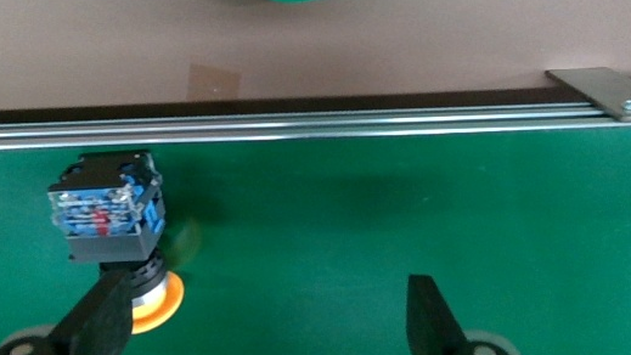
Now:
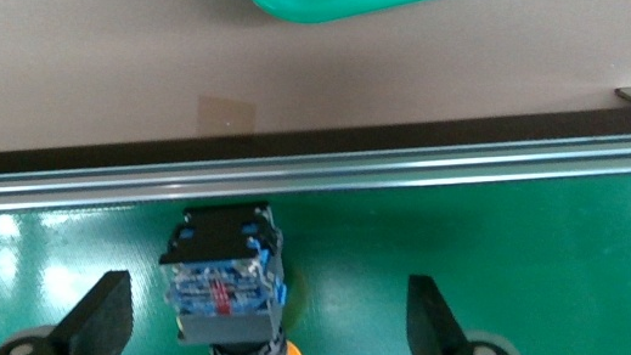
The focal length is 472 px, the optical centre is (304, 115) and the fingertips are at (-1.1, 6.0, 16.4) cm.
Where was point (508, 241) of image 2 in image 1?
[446, 188]
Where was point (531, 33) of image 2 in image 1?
[476, 19]
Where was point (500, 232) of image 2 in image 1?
[438, 180]
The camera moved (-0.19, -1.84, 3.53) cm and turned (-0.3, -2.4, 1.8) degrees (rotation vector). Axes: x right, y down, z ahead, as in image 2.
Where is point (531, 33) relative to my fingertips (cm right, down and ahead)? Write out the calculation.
In image 1: (476, 19)
Lens distortion: small
With the camera's turn undone = (476, 19) rotated by (0.3, 2.4, -1.8) degrees = (496, 9)
Disparity in x = 496 - 531 = -35 px
Pixels from centre = 496 - 304 = 192 px
Depth = (focal length × move right - pixels from centre × move ahead) / disparity = (472 × (-0.19) - 192 × 3.53) / (-35) = (-89.68 - 677.76) / (-35) = -767.44 / (-35) = 21.9 cm
Right of the camera = (x - centre x) × depth / focal length = (531 - 304) × 21.9 / 472 = 10.5 cm
Down from the camera = (y - centre y) × depth / focal length = (33 - 115) × 21.9 / 472 = -3.8 cm
Offset = (right, down, depth) - fingertips = (10.5, -3.8, 21.9) - (-1.1, 6.0, 16.4) = (11.6, -9.8, 5.5) cm
Between the fingers? no
